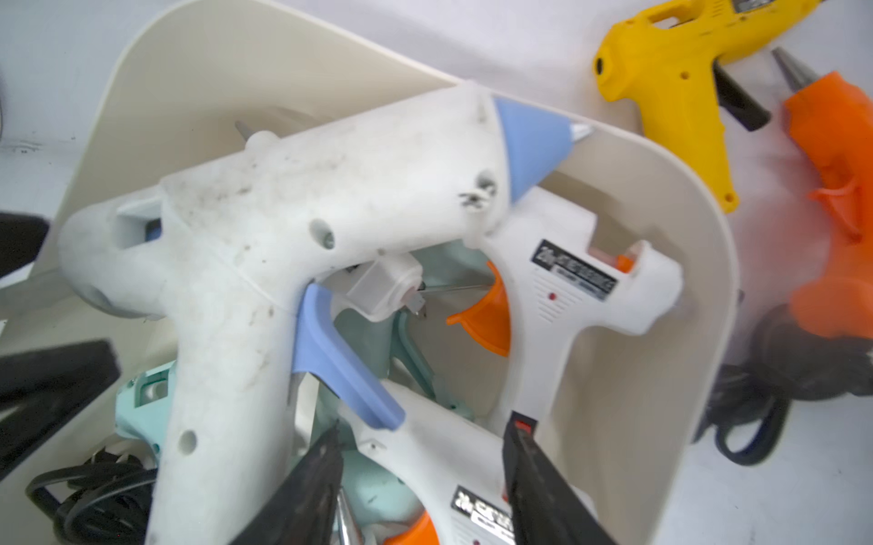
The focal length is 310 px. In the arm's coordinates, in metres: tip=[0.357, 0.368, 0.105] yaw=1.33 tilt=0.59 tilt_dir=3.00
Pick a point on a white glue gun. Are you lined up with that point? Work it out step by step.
White glue gun: pixel (207, 250)
Going straight down, the gripper lands at: (429, 426)
Error right in the picture ~ -0.066 m
Error up in the picture ~ 0.055 m
Picture right, in the arm's axes = (cos(yaw), sin(yaw)) = (cos(1.33), sin(1.33)) = (0.238, 0.971)
Picture up, in the arm's axes = (-sin(yaw), cos(yaw)) = (-0.971, 0.238)
Move = error right * picture right + error up * picture up = -0.066 * (0.238, 0.971) + 0.055 * (-0.971, 0.238) = (-0.069, -0.051) m
Target = tip + move = (0.357, 0.368) + (-0.069, -0.051) = (0.288, 0.317) m
Distance to move = sqrt((-0.069)**2 + (-0.051)**2) = 0.086 m
Lined up (within 0.02 m)? 0.086 >= 0.02, so no
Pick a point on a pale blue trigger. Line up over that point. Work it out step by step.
Pale blue trigger: pixel (325, 356)
Going straight down, the gripper lands at: (429, 426)
Error right in the picture ~ -0.033 m
Error up in the picture ~ 0.025 m
Picture right, in the arm's axes = (cos(yaw), sin(yaw)) = (cos(1.33), sin(1.33)) = (0.238, 0.971)
Picture up, in the arm's axes = (-sin(yaw), cos(yaw)) = (-0.971, 0.238)
Move = error right * picture right + error up * picture up = -0.033 * (0.238, 0.971) + 0.025 * (-0.971, 0.238) = (-0.032, -0.026) m
Target = tip + move = (0.357, 0.368) + (-0.032, -0.026) = (0.325, 0.342) m
Distance to move = sqrt((-0.032)**2 + (-0.026)**2) = 0.041 m
Lined up before the move (within 0.02 m)? 0.041 >= 0.02, so no
